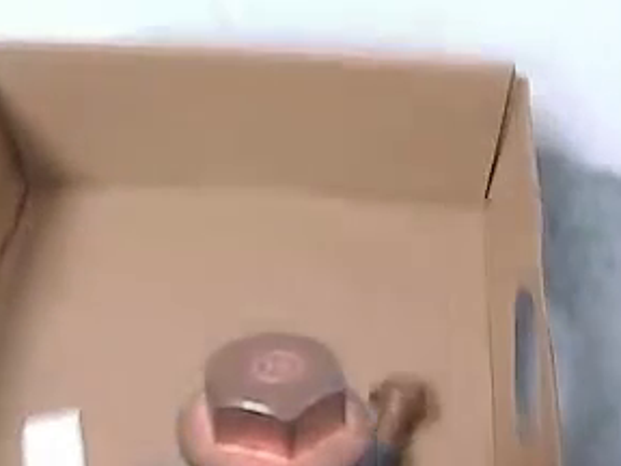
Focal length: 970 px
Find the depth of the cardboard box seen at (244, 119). 36.1 centimeters
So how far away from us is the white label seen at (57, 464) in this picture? 31.5 centimeters
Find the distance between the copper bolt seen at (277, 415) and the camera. 10.3 centimeters
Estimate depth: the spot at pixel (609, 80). 38.2 centimeters
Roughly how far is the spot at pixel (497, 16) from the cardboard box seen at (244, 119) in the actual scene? 10.3 centimeters
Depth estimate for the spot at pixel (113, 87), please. 35.3 centimeters
